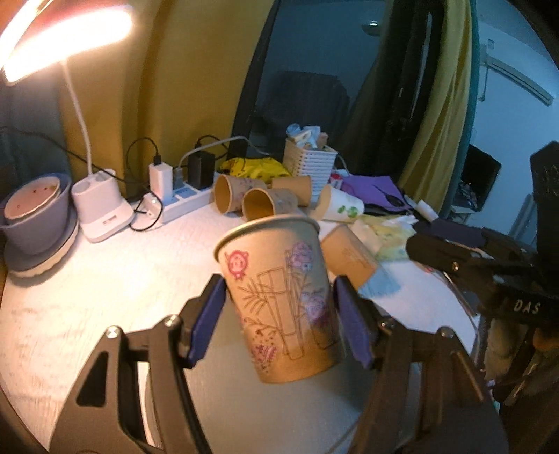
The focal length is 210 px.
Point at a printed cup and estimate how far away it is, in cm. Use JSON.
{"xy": [279, 297], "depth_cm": 9.5}
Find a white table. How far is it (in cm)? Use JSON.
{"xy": [104, 279], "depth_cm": 20.4}
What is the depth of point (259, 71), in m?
0.39
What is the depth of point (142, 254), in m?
0.26
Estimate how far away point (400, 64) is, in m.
0.70
